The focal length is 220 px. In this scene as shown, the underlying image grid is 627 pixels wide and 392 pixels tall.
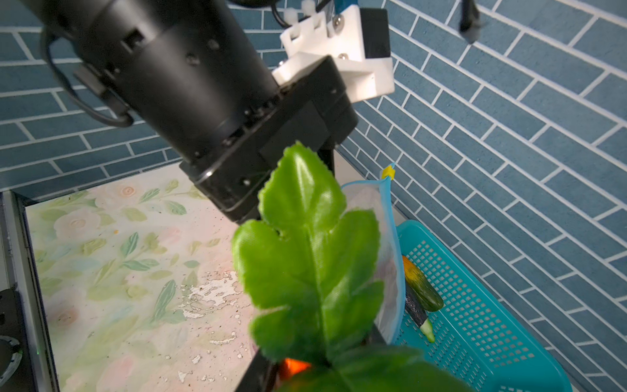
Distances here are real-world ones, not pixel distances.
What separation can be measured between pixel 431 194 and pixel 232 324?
0.54 m

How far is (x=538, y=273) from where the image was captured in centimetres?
46.7

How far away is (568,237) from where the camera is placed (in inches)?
16.17

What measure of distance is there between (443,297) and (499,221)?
0.656ft

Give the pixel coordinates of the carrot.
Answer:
(312, 265)

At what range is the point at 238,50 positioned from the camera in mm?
83

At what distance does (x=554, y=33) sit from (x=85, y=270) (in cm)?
84.4

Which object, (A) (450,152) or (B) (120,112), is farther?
(A) (450,152)

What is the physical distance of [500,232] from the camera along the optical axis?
493 millimetres

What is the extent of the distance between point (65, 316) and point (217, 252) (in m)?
0.23

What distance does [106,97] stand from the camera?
0.08m

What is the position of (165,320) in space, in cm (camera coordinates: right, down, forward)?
(-25.7, 17.9, 36.7)

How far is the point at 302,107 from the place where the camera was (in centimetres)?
7.7

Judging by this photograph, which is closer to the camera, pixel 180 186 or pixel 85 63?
pixel 85 63

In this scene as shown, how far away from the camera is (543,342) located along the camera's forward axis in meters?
0.51

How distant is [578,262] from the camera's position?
413mm

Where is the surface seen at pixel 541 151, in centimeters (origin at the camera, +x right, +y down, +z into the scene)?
(39.9, -9.1, 39.6)

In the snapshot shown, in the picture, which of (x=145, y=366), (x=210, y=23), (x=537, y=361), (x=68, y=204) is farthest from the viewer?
(x=68, y=204)
